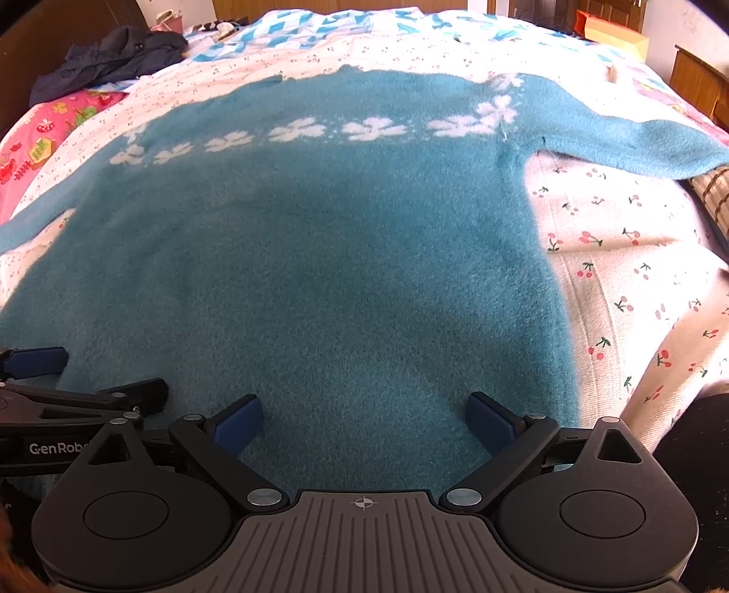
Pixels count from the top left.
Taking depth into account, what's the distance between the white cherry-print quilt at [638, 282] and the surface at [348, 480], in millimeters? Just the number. 190
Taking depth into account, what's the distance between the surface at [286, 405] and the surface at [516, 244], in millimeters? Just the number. 153
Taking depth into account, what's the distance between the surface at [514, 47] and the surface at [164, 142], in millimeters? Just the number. 612
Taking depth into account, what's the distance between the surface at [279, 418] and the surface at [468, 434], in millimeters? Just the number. 83
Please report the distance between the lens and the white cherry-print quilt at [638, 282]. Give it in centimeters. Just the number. 15.2
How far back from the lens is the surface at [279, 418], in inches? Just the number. 5.7
